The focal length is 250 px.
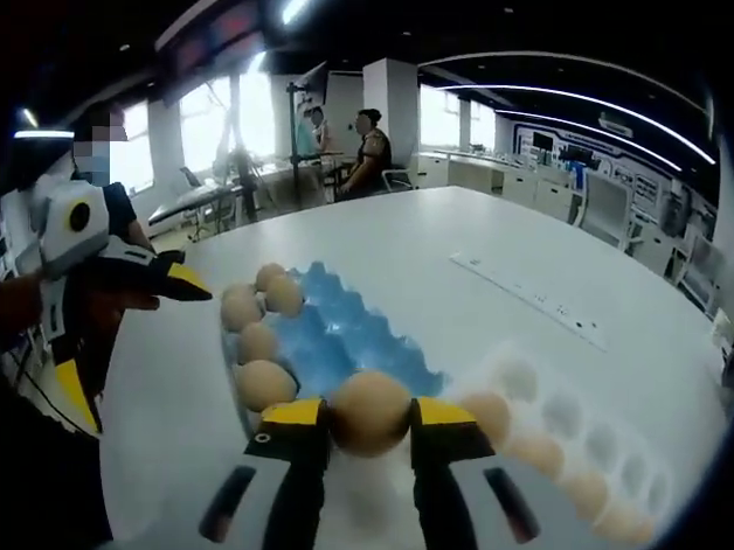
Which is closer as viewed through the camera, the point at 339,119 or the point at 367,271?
the point at 367,271

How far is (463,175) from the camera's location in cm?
302.3

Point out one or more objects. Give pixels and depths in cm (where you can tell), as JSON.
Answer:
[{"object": "white tray", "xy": [576, 447]}, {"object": "person", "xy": [372, 141], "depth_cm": 195.9}, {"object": "blue tray", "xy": [350, 340], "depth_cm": 20.9}, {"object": "flat white strip", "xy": [531, 300], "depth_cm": 29.6}]

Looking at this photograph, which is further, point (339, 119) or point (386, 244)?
point (339, 119)

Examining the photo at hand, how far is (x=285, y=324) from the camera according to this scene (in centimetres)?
22.7

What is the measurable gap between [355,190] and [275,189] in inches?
27.28

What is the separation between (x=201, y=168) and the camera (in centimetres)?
317.4

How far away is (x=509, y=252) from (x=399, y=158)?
78.16 inches

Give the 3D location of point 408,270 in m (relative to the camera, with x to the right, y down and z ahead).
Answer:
(0.064, -0.007, 0.375)

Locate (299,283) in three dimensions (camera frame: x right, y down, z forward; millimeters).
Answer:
(-80, 9, 286)

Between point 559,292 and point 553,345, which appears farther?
point 559,292

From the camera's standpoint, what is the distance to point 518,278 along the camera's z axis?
0.347m

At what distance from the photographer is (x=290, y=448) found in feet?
0.191

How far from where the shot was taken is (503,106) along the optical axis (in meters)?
5.010

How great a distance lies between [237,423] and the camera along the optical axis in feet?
0.532

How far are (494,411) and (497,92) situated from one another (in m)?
7.029

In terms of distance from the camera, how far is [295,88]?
4.628ft

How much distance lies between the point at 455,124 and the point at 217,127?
17.108ft
